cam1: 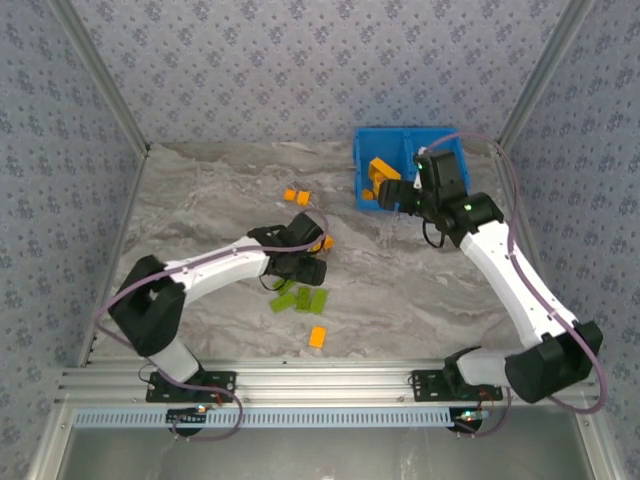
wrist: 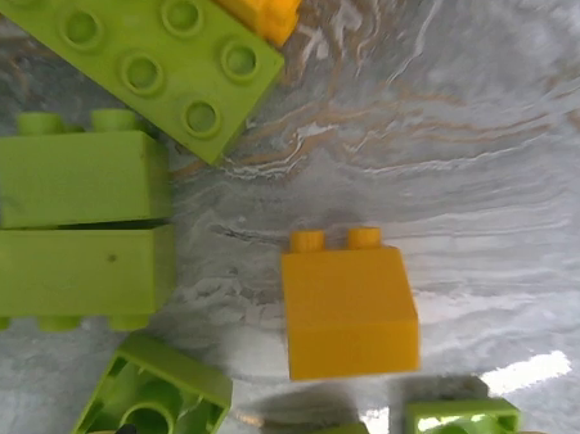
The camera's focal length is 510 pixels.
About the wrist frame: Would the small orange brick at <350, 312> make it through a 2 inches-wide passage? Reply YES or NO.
YES.
